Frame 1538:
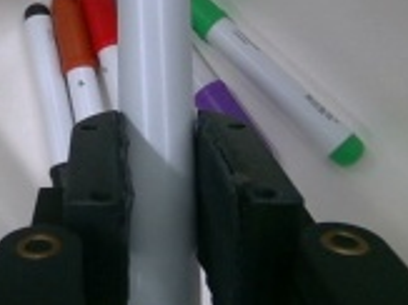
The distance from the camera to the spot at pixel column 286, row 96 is 25.4 cm.
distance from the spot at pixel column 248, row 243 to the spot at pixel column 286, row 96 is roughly 18.8 cm
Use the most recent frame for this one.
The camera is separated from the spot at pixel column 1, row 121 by 27.0 cm.
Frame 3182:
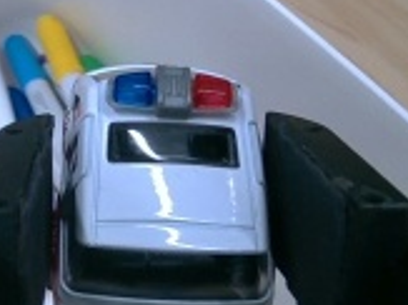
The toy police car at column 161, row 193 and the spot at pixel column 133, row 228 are 0.8 cm apart.
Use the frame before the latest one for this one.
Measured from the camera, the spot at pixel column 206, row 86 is 25.2 cm away.
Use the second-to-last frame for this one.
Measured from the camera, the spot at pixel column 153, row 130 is 9.5 cm away.
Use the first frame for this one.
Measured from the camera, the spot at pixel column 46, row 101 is 25.5 cm away.
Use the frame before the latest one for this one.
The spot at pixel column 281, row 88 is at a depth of 25.5 cm.
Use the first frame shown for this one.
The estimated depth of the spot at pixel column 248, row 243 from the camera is 7.3 cm.
